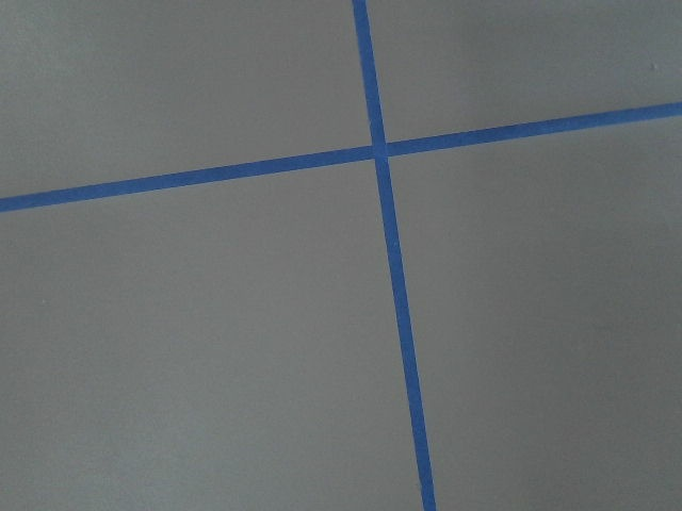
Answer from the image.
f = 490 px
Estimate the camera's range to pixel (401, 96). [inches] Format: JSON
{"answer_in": 14.0}
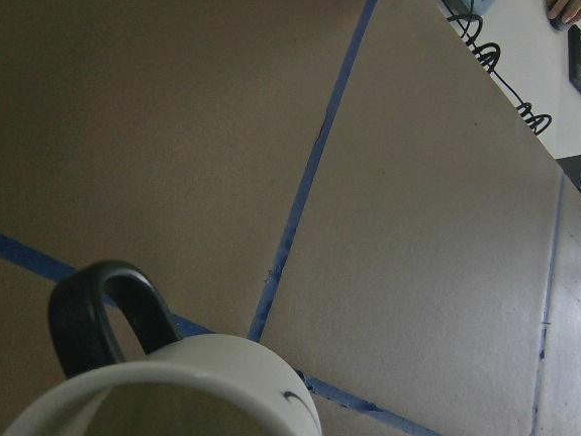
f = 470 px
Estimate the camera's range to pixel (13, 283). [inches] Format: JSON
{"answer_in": 8.8}
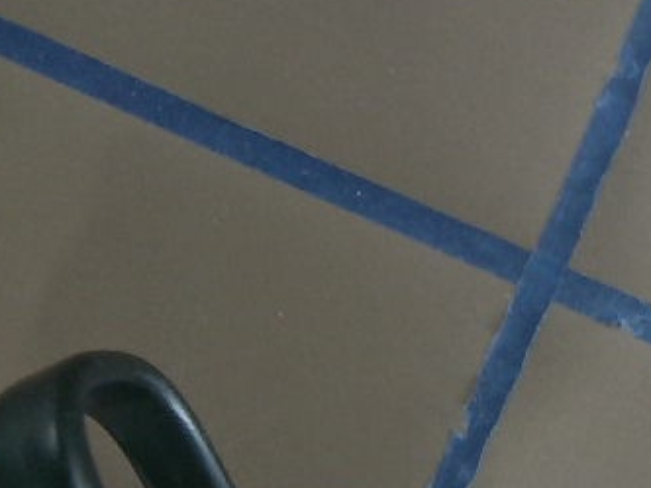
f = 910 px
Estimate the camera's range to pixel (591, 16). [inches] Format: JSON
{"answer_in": 9.5}
